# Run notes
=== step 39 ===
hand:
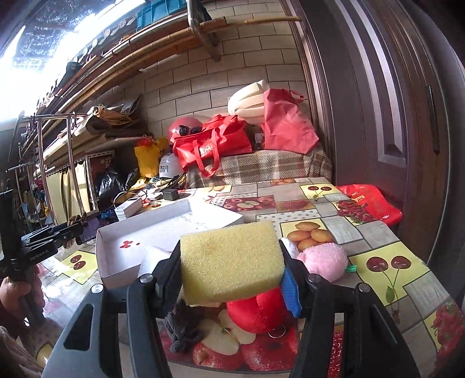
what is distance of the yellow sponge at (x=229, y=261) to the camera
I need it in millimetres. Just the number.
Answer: 93
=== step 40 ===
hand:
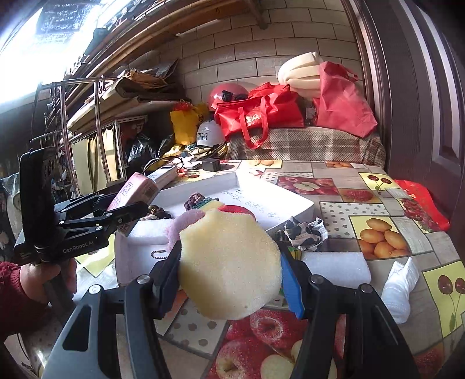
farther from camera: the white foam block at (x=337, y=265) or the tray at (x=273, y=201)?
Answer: tray
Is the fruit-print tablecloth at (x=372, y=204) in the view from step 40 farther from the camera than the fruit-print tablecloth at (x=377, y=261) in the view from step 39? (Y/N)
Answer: Y
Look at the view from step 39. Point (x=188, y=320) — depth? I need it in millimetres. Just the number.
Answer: 177
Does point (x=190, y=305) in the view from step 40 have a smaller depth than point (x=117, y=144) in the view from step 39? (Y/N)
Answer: Y
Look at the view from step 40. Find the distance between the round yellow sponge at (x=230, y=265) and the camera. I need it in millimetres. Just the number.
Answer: 98
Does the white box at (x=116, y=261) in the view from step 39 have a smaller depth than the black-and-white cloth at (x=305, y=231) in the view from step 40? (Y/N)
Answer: N
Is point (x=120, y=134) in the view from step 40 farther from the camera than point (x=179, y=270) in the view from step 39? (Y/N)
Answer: Y
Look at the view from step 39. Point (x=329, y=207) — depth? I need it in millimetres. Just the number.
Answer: 421
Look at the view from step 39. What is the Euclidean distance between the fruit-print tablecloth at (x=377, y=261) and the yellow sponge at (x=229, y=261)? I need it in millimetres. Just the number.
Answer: 262
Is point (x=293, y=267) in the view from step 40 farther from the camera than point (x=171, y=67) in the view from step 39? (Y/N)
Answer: N
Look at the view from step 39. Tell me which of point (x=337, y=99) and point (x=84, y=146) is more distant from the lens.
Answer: point (x=84, y=146)
